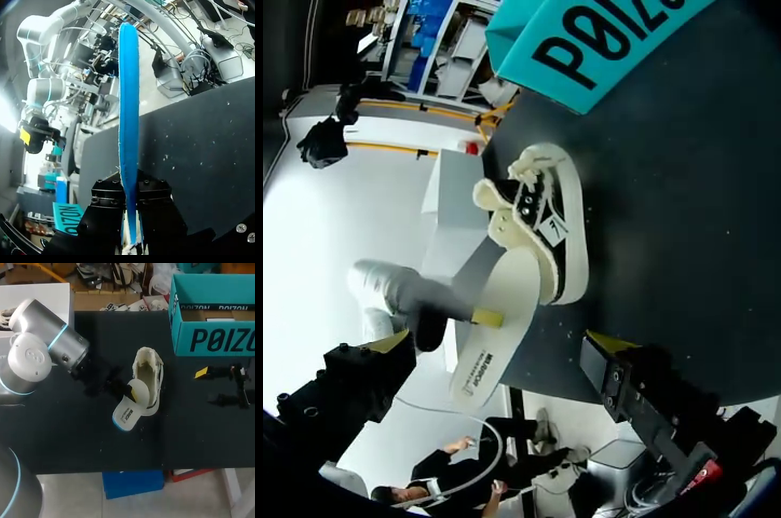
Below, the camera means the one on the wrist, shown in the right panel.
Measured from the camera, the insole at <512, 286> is 30.3 centimeters away.
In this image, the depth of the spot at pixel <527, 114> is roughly 44.9 centimeters.
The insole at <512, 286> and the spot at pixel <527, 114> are 39.9 centimeters apart.
